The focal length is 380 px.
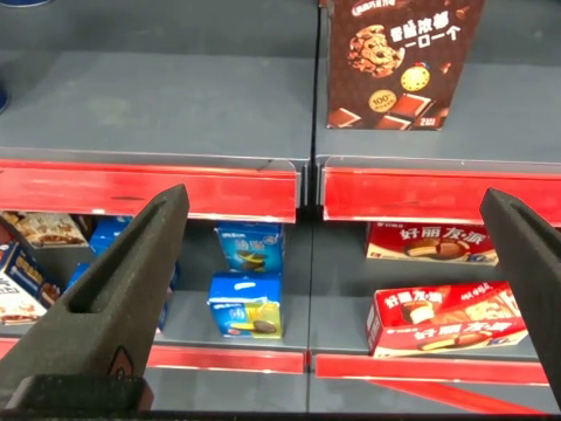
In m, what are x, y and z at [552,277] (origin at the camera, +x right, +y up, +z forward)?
(0.063, -0.016, 0.084)

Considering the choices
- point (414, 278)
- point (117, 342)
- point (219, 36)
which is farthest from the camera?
point (414, 278)

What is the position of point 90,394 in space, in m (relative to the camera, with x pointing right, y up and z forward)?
(-0.029, -0.029, 0.062)

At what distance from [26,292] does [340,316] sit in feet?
1.485

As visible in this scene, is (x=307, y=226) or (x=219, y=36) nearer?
(x=219, y=36)

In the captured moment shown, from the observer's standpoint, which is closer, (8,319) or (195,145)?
(195,145)

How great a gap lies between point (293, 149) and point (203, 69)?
0.451ft

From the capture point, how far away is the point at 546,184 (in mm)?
274

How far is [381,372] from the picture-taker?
1.940 feet

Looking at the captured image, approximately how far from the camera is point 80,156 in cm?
29.9

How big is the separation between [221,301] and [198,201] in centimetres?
25.7

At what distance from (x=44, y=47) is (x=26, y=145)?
5.87 inches

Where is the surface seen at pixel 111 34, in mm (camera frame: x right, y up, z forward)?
(-173, 182, 409)

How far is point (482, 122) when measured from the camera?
1.012 feet

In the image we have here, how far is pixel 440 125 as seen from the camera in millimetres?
303

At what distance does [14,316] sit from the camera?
0.589m

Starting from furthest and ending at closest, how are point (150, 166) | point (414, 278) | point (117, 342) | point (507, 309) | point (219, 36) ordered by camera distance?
1. point (414, 278)
2. point (507, 309)
3. point (219, 36)
4. point (150, 166)
5. point (117, 342)

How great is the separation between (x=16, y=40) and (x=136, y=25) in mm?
114

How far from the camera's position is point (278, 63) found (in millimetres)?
369

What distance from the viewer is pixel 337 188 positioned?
0.950ft

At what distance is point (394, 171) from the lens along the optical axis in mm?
282

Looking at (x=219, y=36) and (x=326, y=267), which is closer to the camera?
(x=219, y=36)

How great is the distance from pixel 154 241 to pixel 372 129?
9.66 inches
